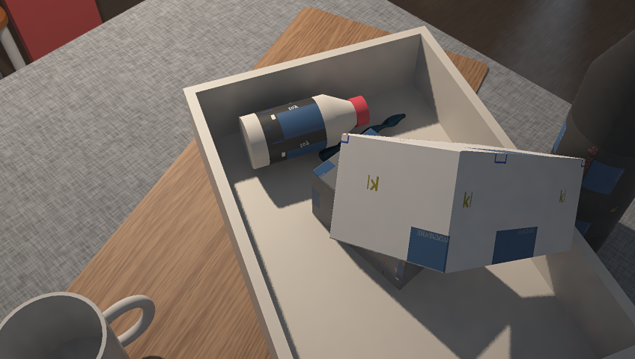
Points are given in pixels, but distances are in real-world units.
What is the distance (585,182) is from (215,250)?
326 millimetres

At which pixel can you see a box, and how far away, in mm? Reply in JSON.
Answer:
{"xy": [453, 201], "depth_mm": 352}

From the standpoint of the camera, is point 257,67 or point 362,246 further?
point 257,67

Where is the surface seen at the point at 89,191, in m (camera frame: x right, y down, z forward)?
(-0.228, 0.012, 0.631)

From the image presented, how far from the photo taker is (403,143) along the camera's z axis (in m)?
0.376

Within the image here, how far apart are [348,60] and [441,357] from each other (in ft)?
1.005

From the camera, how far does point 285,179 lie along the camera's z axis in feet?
2.075

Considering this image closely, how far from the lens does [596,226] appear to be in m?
0.535

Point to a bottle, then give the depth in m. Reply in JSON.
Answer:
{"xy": [299, 128], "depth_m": 0.607}

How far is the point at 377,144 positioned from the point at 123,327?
0.963 feet

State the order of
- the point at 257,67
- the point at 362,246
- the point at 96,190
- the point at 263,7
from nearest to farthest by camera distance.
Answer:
the point at 362,246
the point at 96,190
the point at 257,67
the point at 263,7

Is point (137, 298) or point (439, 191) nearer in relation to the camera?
point (439, 191)

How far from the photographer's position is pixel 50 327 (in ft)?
1.651

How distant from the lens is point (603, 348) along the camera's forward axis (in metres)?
0.506

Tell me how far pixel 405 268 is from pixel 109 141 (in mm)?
347

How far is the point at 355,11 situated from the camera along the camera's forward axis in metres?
0.801

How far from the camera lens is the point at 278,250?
22.94 inches

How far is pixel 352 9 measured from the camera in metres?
0.803

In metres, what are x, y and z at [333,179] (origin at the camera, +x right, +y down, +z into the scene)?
(0.014, 0.000, 0.549)
